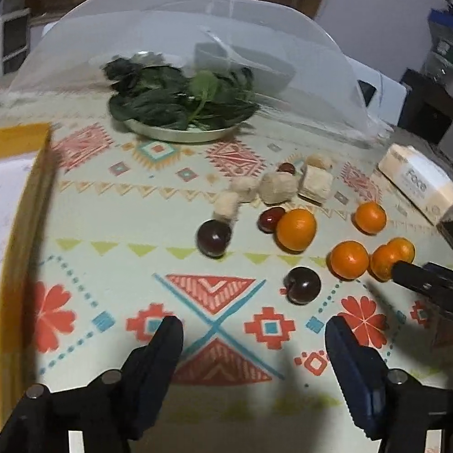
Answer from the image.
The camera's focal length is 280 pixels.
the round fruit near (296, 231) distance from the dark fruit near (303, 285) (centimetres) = 4.5
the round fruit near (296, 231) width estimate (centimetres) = 3.1
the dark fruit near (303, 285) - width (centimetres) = 2.6
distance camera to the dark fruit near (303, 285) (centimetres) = 19.4
